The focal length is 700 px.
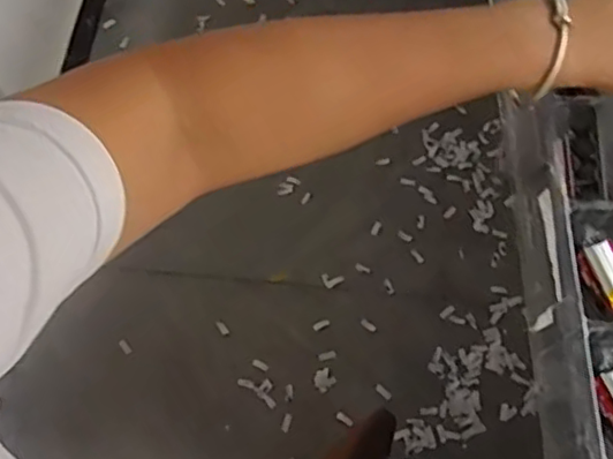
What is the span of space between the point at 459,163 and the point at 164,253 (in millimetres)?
546

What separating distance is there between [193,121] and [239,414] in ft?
2.78

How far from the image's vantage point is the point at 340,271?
117.7cm

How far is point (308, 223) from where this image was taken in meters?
1.21

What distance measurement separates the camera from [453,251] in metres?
1.19

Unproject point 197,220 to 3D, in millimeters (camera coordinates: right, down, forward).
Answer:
(-183, -15, 1168)

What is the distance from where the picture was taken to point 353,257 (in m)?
1.19

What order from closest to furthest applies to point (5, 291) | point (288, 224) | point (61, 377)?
point (5, 291) → point (61, 377) → point (288, 224)

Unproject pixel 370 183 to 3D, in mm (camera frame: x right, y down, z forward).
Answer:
(114, -81, 1240)

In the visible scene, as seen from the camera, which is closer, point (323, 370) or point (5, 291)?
point (5, 291)

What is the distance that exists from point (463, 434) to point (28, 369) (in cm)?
67.7

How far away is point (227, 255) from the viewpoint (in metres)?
1.17

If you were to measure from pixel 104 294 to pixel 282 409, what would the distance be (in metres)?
0.34

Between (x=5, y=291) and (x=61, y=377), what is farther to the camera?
(x=61, y=377)

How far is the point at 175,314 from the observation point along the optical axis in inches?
44.63

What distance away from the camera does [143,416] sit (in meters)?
1.08

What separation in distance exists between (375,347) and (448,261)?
196 millimetres

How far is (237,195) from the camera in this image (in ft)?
3.94

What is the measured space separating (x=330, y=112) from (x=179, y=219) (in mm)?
842

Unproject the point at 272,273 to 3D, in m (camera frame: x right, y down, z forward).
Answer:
(-0.057, 0.075, 1.170)

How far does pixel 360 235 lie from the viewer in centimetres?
119.9

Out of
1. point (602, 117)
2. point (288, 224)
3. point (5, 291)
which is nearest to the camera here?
point (5, 291)

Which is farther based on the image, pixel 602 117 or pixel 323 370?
pixel 323 370
